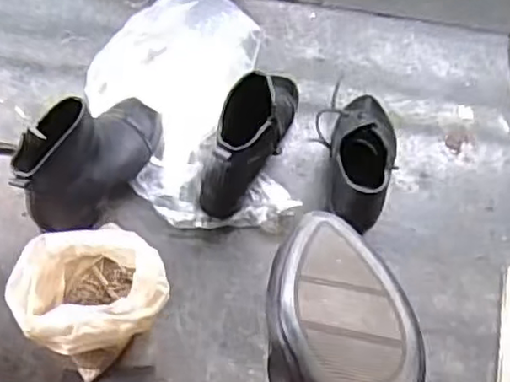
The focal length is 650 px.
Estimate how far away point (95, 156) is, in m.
0.72
